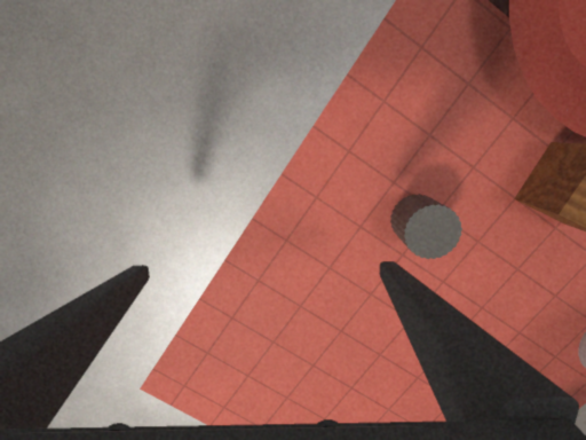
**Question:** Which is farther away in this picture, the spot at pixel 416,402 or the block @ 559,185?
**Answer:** the spot at pixel 416,402

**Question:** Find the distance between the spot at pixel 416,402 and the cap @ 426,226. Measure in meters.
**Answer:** approx. 0.132 m

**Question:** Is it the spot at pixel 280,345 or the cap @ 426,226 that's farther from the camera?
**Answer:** the spot at pixel 280,345

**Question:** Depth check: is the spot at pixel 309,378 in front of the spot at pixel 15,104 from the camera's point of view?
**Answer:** no

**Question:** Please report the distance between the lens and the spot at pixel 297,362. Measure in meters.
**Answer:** approx. 0.219 m

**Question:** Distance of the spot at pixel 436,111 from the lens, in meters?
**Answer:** approx. 0.178 m

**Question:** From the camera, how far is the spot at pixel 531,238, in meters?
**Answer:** approx. 0.195 m

